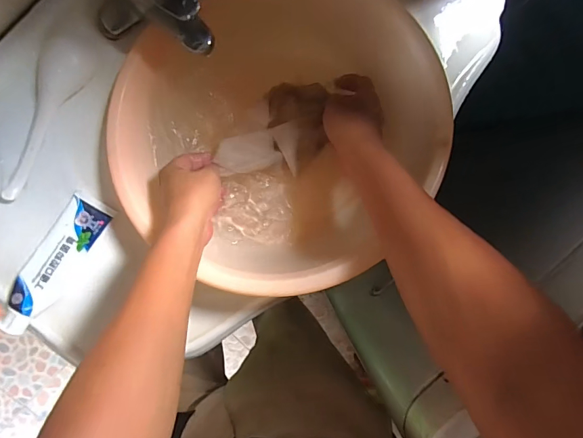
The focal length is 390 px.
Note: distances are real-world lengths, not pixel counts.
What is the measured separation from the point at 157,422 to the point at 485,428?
0.715ft

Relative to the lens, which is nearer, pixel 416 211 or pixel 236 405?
pixel 416 211

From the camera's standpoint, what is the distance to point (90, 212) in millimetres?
466

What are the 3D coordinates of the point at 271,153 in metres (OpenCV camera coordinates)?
(-0.025, -0.084, 0.494)

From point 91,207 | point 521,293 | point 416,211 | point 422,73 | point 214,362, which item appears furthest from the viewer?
point 214,362

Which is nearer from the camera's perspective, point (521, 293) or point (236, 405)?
point (521, 293)

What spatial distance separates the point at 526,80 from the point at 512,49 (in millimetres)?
53

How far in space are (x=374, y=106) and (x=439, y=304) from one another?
22.9cm

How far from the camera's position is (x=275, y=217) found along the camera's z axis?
520 mm

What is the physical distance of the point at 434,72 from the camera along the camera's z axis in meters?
0.413

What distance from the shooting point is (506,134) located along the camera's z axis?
669mm

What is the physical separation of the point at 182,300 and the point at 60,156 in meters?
0.256

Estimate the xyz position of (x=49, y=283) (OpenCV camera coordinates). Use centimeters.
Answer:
(-28.9, 7.6, 46.3)

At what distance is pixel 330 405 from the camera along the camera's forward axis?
1.703ft

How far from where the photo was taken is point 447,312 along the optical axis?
11.71 inches

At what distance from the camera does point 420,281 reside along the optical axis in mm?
318

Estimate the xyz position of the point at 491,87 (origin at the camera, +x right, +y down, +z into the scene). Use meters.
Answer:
(0.330, -0.219, 0.649)

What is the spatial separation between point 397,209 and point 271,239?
213 millimetres

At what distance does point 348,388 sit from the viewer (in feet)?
1.788

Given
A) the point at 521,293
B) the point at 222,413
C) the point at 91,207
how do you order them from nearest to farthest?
the point at 521,293, the point at 91,207, the point at 222,413

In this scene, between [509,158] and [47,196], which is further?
[509,158]

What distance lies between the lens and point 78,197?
0.464m

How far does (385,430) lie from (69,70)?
1.836 ft
